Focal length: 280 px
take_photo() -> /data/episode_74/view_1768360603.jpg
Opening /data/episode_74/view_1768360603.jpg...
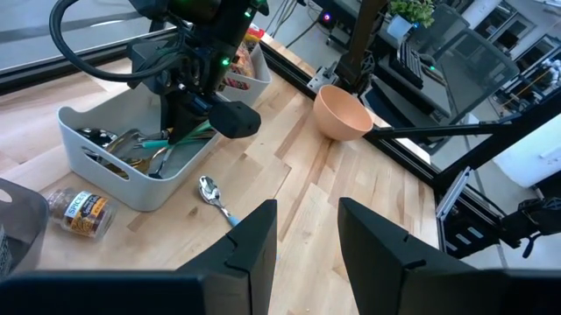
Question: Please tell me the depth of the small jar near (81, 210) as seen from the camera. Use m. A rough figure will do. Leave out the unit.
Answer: 0.28

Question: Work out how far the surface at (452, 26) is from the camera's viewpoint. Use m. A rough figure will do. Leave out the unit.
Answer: 3.10

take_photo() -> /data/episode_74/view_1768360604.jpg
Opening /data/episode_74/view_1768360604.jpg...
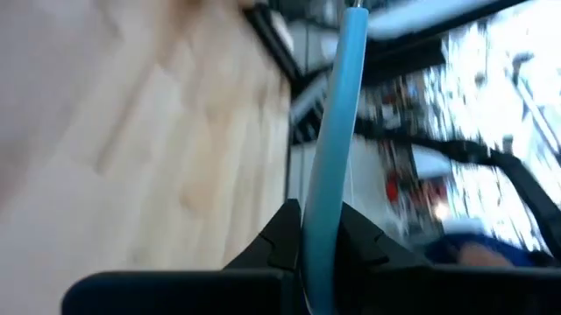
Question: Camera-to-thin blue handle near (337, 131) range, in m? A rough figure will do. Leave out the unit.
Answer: 0.09

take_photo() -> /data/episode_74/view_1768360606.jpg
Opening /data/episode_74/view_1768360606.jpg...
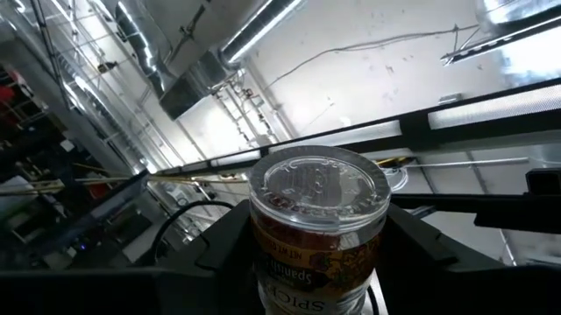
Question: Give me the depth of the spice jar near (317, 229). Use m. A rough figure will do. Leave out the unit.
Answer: 0.07

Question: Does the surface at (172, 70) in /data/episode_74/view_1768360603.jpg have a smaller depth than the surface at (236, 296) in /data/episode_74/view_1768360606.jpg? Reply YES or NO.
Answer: NO

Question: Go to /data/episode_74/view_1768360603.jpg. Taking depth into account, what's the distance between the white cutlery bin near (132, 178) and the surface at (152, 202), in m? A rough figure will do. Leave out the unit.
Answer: 0.05

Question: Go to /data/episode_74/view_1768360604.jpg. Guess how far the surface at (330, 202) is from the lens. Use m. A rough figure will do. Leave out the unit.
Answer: 0.08

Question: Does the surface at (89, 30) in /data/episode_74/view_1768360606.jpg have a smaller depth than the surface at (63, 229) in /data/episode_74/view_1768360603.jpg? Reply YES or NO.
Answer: NO

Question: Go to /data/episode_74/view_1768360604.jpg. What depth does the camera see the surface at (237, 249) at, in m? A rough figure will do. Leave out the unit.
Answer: 0.39

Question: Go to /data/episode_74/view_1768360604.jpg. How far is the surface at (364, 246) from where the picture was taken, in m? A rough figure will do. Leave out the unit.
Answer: 0.07

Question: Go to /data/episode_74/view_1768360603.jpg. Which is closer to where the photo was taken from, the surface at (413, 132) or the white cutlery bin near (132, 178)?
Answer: white cutlery bin near (132, 178)

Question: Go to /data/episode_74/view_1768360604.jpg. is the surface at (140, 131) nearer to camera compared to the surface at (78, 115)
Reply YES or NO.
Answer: NO

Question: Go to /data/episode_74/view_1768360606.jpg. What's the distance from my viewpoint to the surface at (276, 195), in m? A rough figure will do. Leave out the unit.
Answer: 0.08

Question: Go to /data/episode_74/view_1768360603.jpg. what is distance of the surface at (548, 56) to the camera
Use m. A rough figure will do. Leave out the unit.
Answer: 3.82

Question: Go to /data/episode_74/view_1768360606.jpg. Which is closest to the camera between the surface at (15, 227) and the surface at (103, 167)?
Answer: surface at (15, 227)

